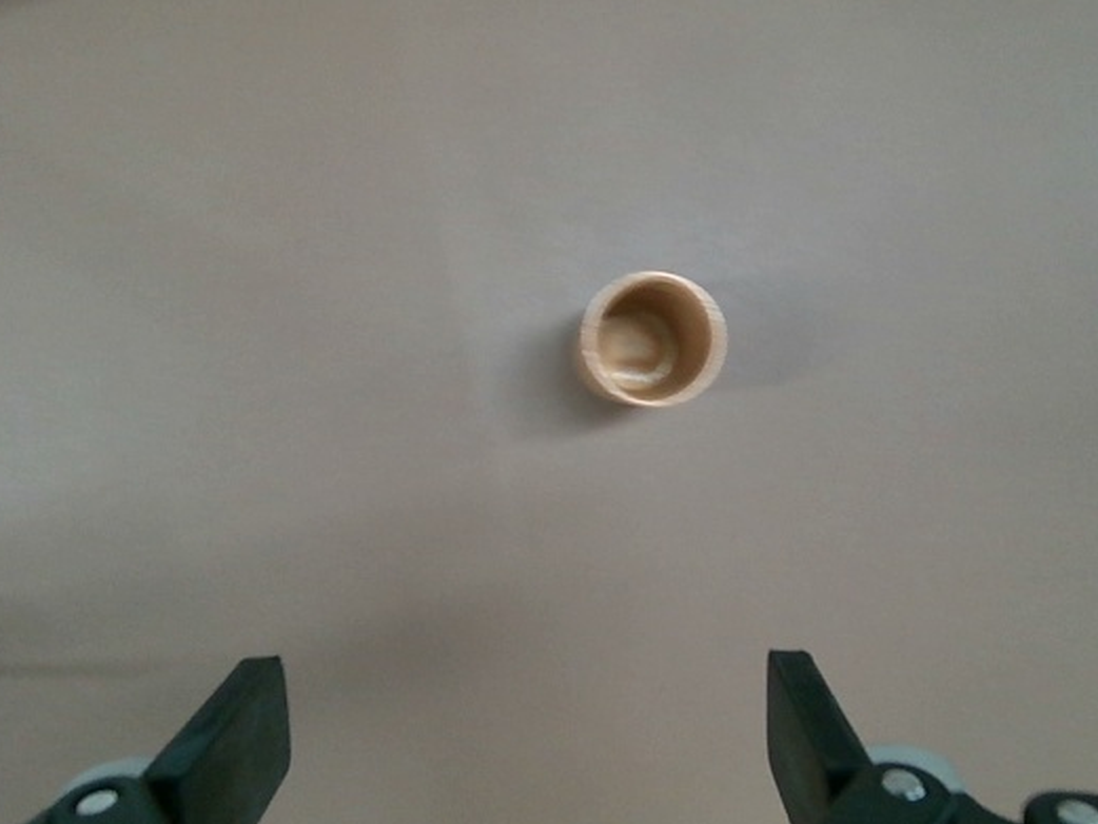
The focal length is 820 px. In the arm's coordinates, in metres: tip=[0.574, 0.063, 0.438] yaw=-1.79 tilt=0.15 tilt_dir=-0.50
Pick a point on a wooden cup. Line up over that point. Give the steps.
Wooden cup: pixel (652, 340)
Spot straight below the gripper: (538, 466)
Offset right in the image ~ 0.083 m
Offset up in the image ~ 0.092 m
Image right, in the arm's axes = (cos(yaw), sin(yaw)) = (cos(-1.79), sin(-1.79)) = (-0.217, -0.976)
Image up, in the arm's axes = (-sin(yaw), cos(yaw)) = (0.976, -0.217)
Move = offset right * image right + offset up * image up = 0.083 * (-0.217, -0.976) + 0.092 * (0.976, -0.217) = (0.072, -0.101) m
Target = tip + move = (0.574, 0.063) + (0.072, -0.101) = (0.646, -0.038) m
Distance to move = sqrt(0.072**2 + (-0.101)**2) = 0.124 m
Lined up to begin with (within 0.02 m)? 0.124 >= 0.02, so no
